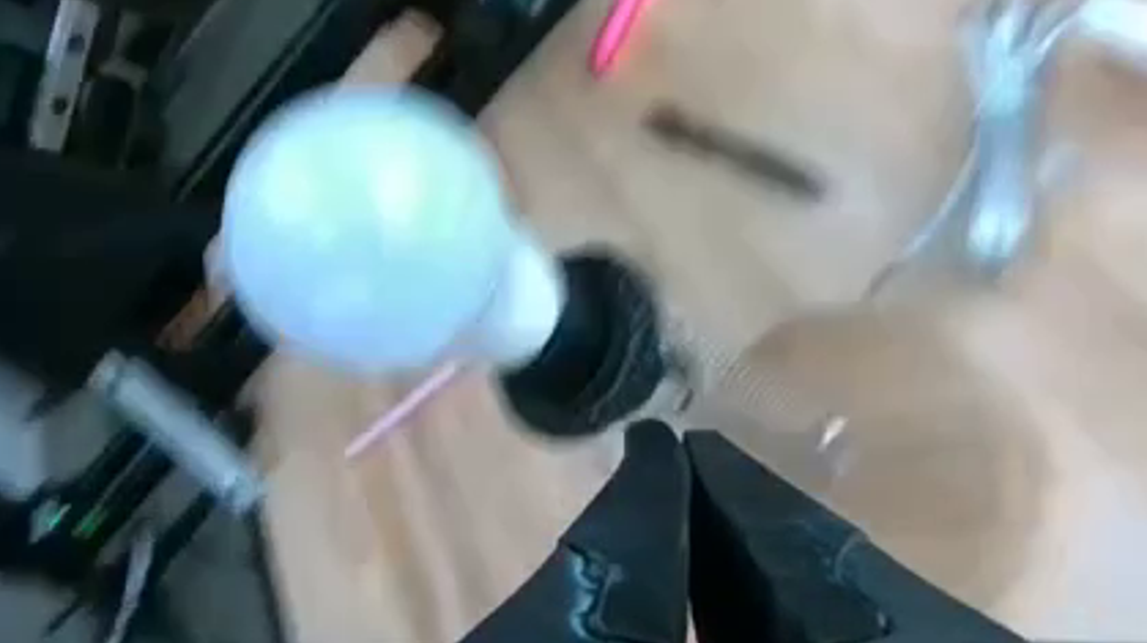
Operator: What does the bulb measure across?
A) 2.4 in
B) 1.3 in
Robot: A)
